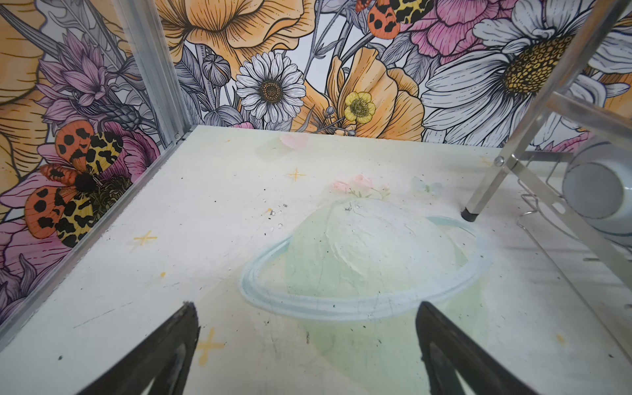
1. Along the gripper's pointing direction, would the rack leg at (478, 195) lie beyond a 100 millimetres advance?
yes
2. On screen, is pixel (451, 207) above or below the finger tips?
above
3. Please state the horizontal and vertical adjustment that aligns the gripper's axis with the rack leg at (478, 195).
right 206 millimetres, then down 35 millimetres
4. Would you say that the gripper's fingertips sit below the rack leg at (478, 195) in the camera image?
yes
